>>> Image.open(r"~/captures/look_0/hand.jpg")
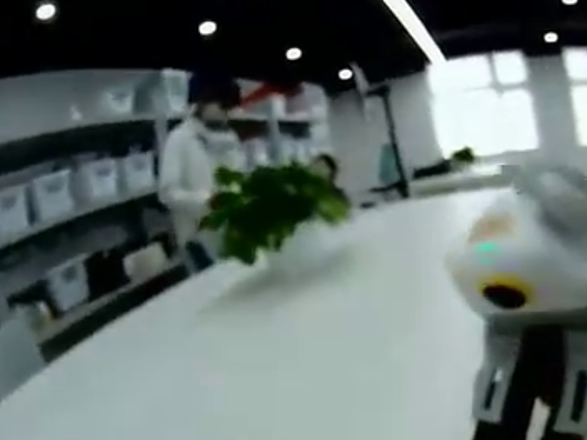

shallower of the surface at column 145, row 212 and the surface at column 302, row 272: the surface at column 302, row 272
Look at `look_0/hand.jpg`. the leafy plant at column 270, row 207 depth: 0.78 metres
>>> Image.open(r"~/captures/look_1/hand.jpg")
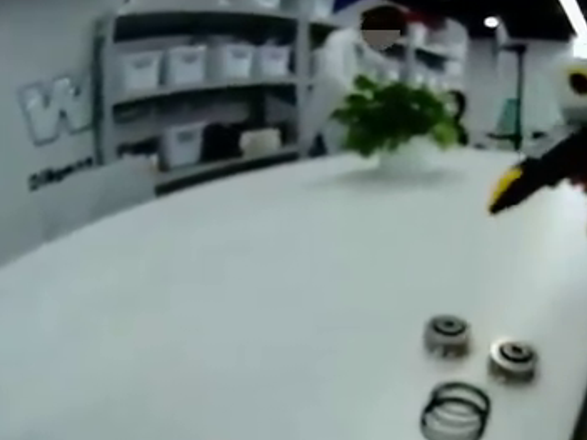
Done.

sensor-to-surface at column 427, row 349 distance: 0.26 metres
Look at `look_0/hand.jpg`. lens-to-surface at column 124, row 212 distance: 2.66 metres
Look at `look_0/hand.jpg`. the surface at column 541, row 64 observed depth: 3.70 metres
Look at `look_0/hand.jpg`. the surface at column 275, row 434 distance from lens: 0.29 metres
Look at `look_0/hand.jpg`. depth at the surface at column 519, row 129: 3.97 metres
